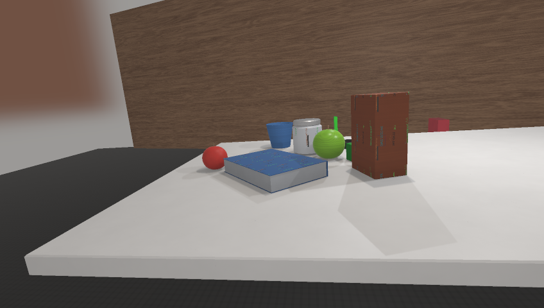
### Is the cup at <280, 134> set back farther from the camera than the jar at <305, 135>?
Yes.

### which one closer to camera, the point at <217, 174> or the point at <262, 179>? Reply in plain English.
The point at <262, 179> is in front.

### Depth of the box at <380, 133> from the viewer? Reply in plain English.
Roughly 52.5 centimetres.

### What's the depth of the book at <275, 169> in this frame? Reply in plain English.
It's about 54.4 centimetres away.

### What's the range from the camera to the point at <426, 199>? Reply in plain English.
43.3 centimetres, roughly.

### How far back from the lens is the point at <147, 298>? Reply in plain English.
Looks like 124.7 centimetres.

### How do the point at <312, 274> and the point at <361, 114> compare, which is closer to the camera? Reply in plain English.
Going with the point at <312, 274>.

### Please estimate how far the point at <312, 274> lies from the cup at <280, 134>. Reply in plain English.
Roughly 63.0 centimetres.

